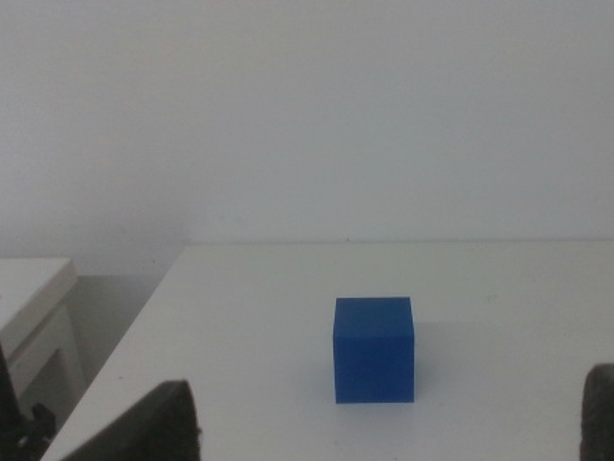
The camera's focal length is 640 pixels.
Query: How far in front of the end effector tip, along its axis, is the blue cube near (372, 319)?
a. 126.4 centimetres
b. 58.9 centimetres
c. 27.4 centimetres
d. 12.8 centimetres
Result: c.
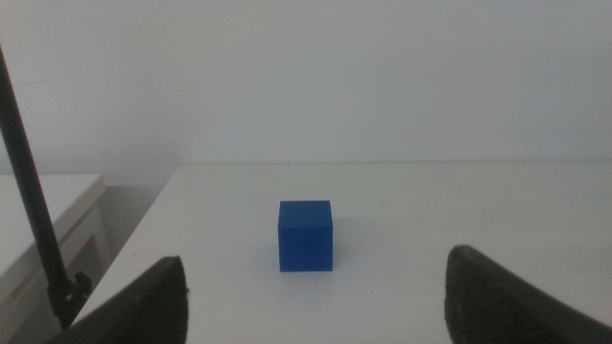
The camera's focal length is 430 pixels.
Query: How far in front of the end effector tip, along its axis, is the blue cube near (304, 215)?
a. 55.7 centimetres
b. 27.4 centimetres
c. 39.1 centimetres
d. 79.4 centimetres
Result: b.
